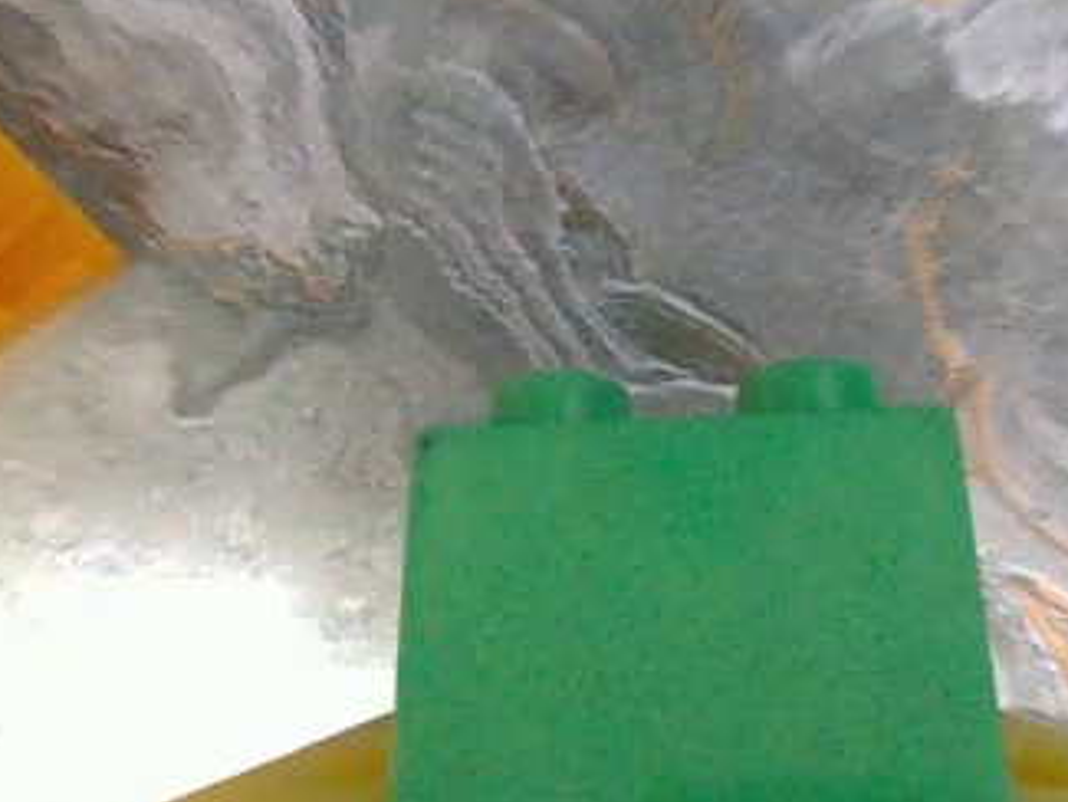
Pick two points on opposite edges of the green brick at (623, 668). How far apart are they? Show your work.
True size ≈ 3.2 cm
Edge pixels: (400, 676), (988, 657)
Size in pixels = √((988 - 400)² + (676 - 657)²) = 588 px
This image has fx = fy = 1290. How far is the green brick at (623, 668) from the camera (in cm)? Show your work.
Depth = focal length · true size / size in pixels = 1290 · 3.2 / 588 = 7.0 cm
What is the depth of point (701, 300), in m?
0.111
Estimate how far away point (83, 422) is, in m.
0.108
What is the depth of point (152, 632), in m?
0.112
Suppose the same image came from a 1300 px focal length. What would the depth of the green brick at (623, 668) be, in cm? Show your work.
Depth = focal length · true size / size in pixels = 1300 · 3.2 / 588 = 7.1 cm
